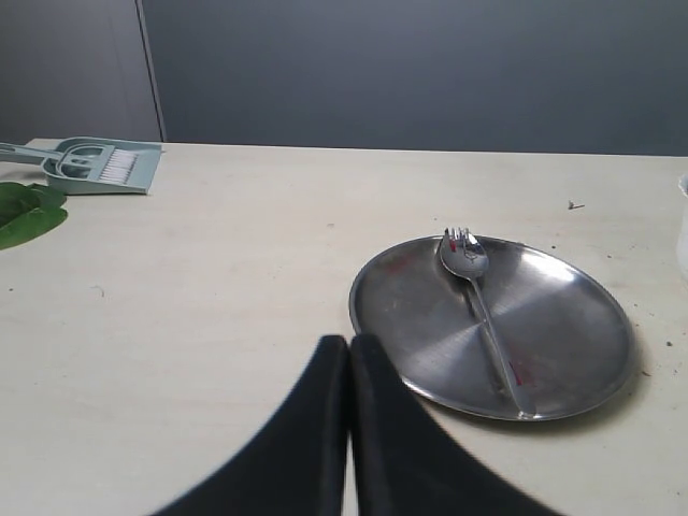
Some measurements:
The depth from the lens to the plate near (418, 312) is 0.415 m.
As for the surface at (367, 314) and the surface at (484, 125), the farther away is the surface at (484, 125).
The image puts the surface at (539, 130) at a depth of 1.020 m.
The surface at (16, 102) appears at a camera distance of 1.047 m.
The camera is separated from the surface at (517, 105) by 0.996 m.
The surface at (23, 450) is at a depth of 0.308 m.
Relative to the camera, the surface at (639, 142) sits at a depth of 1.031 m.
